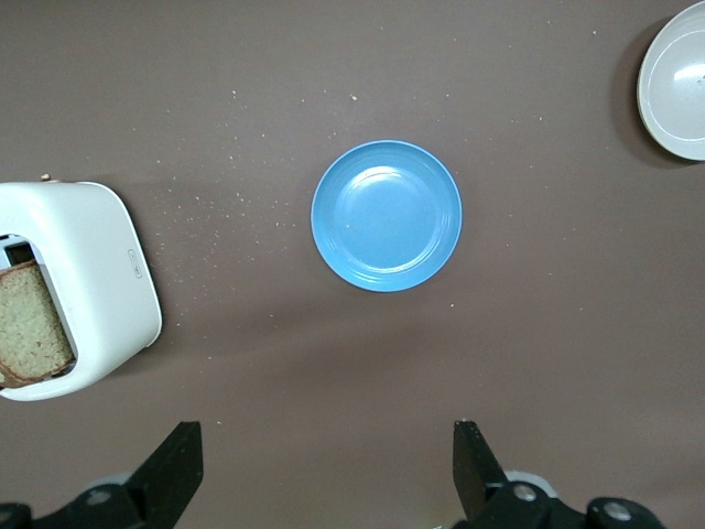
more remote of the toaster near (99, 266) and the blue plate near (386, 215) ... blue plate
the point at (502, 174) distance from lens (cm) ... 57.9
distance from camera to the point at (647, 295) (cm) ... 61.9
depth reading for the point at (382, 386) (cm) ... 62.5
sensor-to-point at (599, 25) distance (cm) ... 55.1
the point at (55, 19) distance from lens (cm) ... 52.3
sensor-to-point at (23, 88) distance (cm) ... 53.5
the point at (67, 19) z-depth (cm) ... 52.3
